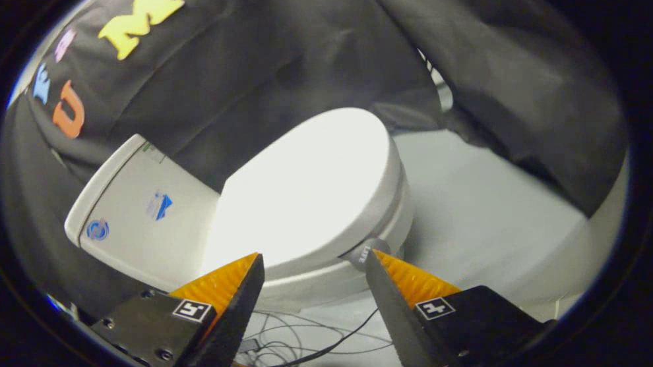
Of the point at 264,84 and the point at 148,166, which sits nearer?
the point at 148,166

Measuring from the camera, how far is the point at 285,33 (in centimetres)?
67.4

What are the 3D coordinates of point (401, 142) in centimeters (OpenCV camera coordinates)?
(33.8, -20.7, 89.9)

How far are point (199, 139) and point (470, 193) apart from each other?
1.184 metres

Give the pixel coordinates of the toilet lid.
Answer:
[305,189]

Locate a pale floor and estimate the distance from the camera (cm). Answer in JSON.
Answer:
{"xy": [483, 209], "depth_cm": 47.4}

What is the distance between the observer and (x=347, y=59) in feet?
2.647

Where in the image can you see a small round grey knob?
(365, 253)

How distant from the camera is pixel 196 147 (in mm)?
944

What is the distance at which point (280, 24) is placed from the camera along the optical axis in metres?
0.633

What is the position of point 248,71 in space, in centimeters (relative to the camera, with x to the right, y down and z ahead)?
(-34.1, -56.4, 76.5)

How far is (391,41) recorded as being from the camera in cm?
68.7

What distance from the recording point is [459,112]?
724mm

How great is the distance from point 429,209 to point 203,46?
112.2 centimetres

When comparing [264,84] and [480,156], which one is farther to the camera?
[264,84]

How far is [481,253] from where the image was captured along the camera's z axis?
394 millimetres

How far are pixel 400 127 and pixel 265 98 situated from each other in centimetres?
68.2

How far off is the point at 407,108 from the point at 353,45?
44.6cm

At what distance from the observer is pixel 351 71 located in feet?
2.802

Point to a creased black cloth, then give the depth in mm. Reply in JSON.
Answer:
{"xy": [285, 31], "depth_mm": 664}

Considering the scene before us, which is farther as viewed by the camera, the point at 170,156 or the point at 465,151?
the point at 170,156

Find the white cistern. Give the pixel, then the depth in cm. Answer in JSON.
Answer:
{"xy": [143, 215], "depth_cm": 33.3}
